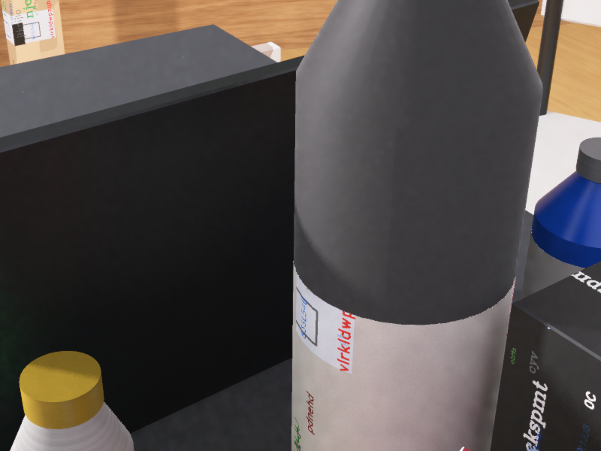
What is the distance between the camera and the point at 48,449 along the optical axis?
0.372 metres

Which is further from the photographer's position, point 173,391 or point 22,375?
point 173,391

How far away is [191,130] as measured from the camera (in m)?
0.415

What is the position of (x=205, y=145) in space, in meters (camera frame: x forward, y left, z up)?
(0.426, 0.041, 0.034)

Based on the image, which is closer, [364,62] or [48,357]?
[364,62]

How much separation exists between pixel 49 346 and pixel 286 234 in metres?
0.130

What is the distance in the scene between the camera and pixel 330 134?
0.337m

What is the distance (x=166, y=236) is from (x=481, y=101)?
178mm

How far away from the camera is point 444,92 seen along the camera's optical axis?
0.321 metres

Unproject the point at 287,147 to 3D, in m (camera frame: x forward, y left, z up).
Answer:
(0.462, 0.006, 0.036)

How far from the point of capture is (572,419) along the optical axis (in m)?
0.351

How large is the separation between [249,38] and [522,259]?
2.625m

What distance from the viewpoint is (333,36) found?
1.111 feet

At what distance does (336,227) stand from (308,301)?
0.140 ft

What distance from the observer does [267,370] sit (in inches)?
22.86

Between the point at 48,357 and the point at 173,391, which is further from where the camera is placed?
the point at 173,391

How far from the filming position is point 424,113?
321 mm

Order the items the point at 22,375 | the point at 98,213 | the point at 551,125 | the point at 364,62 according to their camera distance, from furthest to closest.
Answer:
the point at 551,125 → the point at 98,213 → the point at 22,375 → the point at 364,62

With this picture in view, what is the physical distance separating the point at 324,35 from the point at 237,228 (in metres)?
0.153

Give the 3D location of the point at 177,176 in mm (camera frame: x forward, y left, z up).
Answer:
(428, 53, 21)

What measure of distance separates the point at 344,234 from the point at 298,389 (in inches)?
3.58

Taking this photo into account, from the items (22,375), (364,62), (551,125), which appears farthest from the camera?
(551,125)

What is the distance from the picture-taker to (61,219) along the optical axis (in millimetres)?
401
